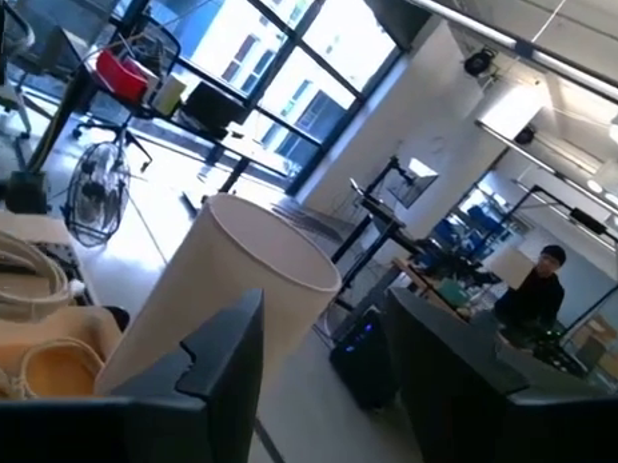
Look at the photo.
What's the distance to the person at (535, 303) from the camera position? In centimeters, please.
297.2 cm.

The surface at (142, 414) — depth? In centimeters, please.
3.7 cm.

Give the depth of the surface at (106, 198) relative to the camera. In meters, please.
2.372 m.

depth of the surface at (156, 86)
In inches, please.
96.5 in.

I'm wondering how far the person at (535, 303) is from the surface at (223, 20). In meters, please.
3.478 m.

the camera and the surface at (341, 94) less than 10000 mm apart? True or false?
True.

